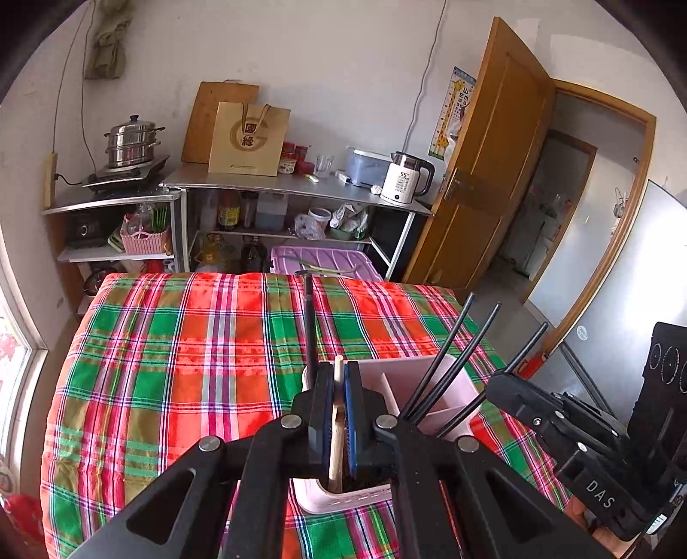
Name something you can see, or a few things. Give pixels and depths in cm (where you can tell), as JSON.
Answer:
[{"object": "tan paper bag", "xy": [249, 137], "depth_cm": 89.8}, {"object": "pale wooden chopstick", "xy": [337, 434]}, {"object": "white electric kettle", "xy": [405, 179], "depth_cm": 104.4}, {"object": "pink utensil holder", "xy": [413, 378], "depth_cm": 23.3}, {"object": "plaid-covered desk", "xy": [171, 366], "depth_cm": 28.7}]

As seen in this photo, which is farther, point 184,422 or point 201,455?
point 184,422

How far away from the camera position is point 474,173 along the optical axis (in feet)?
3.69

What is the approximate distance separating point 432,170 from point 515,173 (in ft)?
2.40

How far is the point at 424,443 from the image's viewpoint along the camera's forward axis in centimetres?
6.8

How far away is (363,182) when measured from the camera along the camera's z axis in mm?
1242

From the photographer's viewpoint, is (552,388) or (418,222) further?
(418,222)

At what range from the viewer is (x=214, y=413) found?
0.26 meters

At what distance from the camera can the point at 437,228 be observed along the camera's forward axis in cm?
128.4

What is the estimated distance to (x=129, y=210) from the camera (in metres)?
0.81

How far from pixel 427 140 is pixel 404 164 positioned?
0.60 metres

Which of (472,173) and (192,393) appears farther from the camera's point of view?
(472,173)

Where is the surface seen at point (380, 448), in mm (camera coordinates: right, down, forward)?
(12, 45, 72)

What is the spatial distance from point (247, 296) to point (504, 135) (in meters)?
1.49

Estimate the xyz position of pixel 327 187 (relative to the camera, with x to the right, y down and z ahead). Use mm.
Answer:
(-57, -498, 1087)

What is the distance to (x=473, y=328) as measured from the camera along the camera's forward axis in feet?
1.75

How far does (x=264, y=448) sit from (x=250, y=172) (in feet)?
3.86

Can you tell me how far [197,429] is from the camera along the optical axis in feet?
0.78
